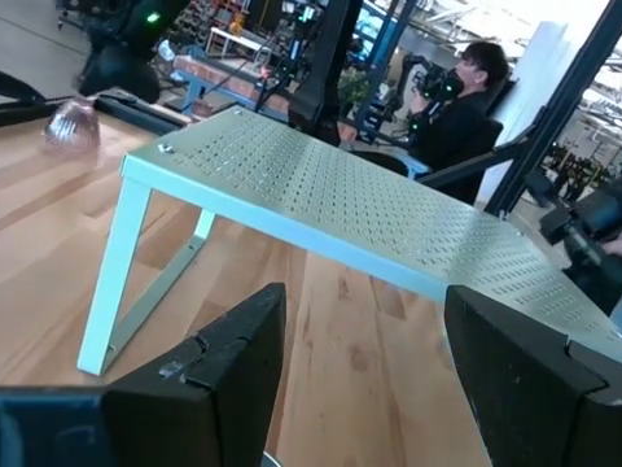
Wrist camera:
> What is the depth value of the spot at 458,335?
The estimated depth of the spot at 458,335 from the camera is 9 cm.
